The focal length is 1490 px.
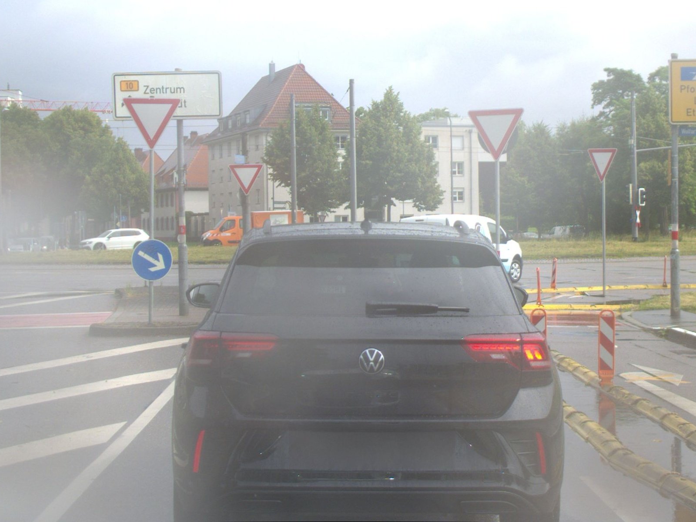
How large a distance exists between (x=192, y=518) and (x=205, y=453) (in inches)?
10.9

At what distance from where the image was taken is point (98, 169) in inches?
994

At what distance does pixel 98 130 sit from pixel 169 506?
19422 mm

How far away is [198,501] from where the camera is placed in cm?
623

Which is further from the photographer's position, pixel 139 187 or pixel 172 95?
pixel 172 95

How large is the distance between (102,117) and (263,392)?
19437 mm

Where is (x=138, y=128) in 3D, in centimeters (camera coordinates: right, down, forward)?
(-296, -187, 2113)

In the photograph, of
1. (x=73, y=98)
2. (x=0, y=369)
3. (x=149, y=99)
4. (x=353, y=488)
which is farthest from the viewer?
(x=73, y=98)

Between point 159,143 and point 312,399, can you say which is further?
point 159,143

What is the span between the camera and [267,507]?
621 cm

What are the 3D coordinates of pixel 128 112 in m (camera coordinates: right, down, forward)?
(-3.72, -2.50, 25.16)

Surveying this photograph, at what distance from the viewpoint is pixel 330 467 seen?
618cm

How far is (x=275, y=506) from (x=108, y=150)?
19.6 meters

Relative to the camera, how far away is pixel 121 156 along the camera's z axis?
83.0ft

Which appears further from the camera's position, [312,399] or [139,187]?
[139,187]

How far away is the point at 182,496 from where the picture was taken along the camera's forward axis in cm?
627

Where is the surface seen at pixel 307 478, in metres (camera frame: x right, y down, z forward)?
(-0.17, 0.90, 6.19)

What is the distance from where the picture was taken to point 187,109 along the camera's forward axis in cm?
2120

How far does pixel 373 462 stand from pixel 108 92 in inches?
780

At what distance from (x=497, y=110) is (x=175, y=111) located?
463cm

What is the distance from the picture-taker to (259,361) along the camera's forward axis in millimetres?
6303

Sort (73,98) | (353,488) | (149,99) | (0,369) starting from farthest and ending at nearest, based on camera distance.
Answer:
1. (73,98)
2. (149,99)
3. (0,369)
4. (353,488)

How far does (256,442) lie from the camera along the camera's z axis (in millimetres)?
6230
